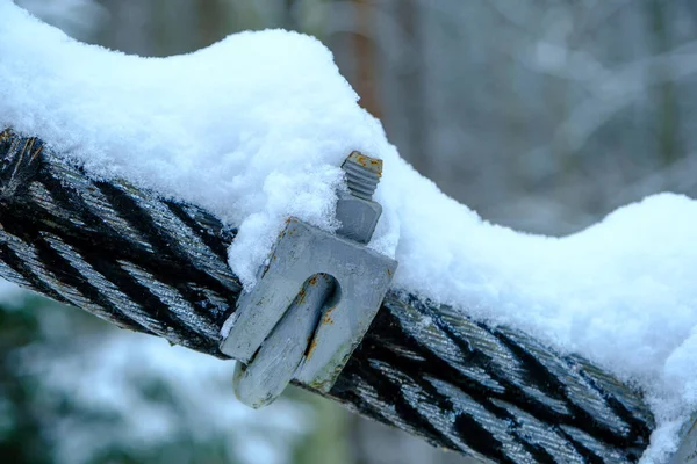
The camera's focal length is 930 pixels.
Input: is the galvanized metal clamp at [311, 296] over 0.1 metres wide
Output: no
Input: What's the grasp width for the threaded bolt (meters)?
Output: Looks like 0.016 metres.
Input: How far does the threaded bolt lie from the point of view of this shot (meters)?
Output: That's 0.423 metres.
